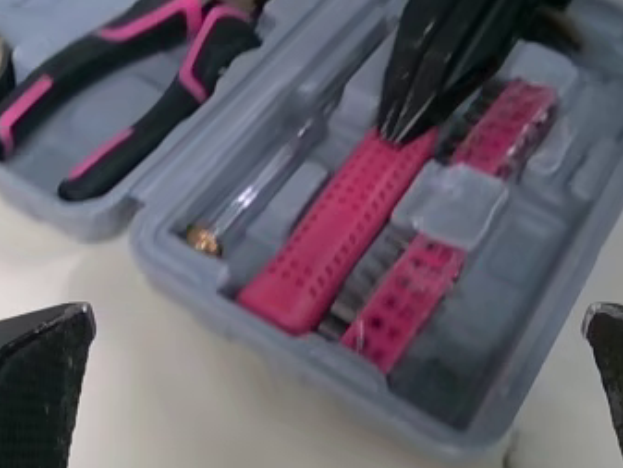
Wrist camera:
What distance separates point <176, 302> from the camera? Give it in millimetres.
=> 213 mm
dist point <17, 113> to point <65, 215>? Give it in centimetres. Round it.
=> 4 cm
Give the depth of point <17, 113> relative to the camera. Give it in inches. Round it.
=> 9 in
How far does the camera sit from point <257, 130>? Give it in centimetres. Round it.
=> 24 cm
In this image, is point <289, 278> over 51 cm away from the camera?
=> no
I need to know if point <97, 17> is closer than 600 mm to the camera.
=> yes
